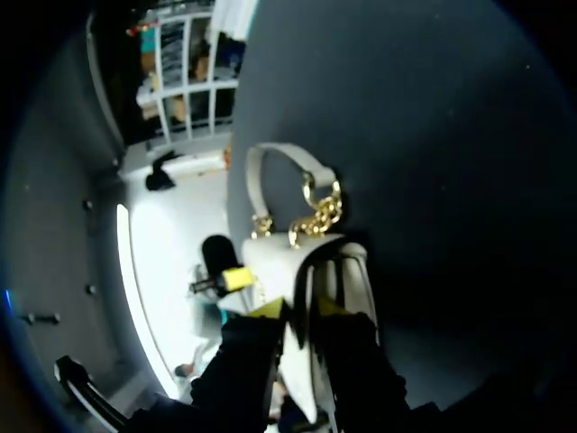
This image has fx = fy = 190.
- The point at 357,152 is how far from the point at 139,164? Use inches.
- Around 159.1 inches
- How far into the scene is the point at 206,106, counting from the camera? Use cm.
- Around 291.3 centimeters
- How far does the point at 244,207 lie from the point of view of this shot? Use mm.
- Around 412 millimeters
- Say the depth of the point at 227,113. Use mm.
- Around 3299 millimeters
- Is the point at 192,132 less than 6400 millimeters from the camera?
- Yes
